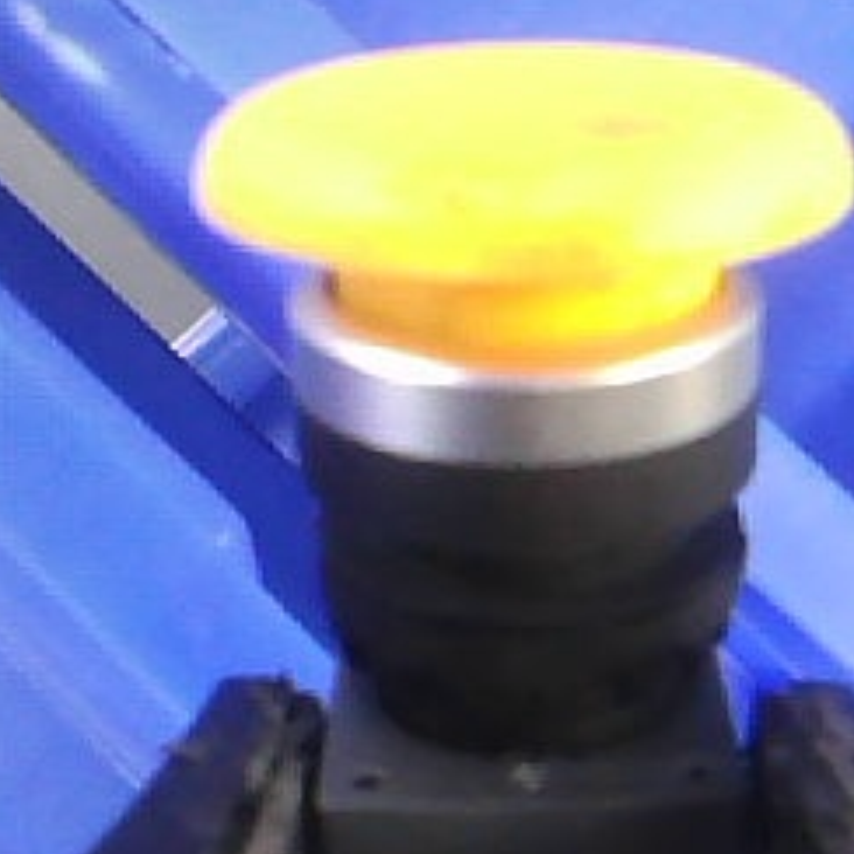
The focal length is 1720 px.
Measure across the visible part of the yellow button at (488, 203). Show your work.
Real span ≈ 4.1 cm
Edge pixels: (197, 203), (852, 203)
Span in the image = 852 - 197 = 655 px
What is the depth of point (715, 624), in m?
0.115
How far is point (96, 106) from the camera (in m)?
0.210
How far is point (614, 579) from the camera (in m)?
0.108
